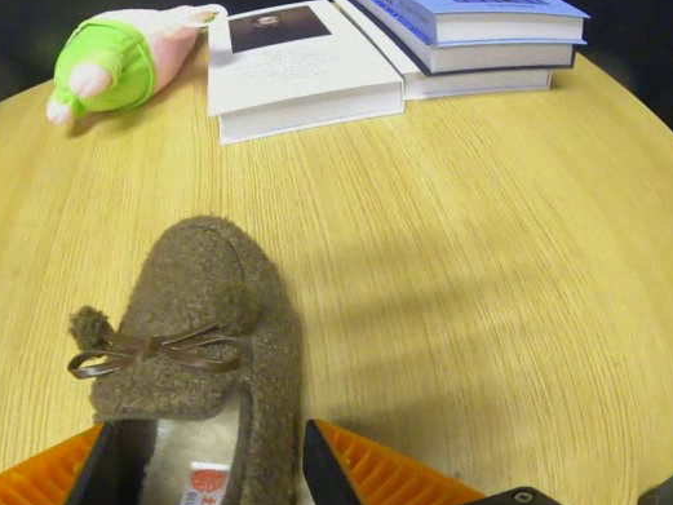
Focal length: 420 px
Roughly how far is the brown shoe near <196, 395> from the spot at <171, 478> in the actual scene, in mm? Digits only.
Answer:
39
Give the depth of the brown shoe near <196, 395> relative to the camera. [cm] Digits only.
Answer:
13.7
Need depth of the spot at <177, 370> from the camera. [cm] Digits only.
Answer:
14.4
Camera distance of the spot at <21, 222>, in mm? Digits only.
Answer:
313
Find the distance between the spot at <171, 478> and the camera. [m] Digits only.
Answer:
0.126
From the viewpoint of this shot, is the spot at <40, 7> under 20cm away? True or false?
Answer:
false
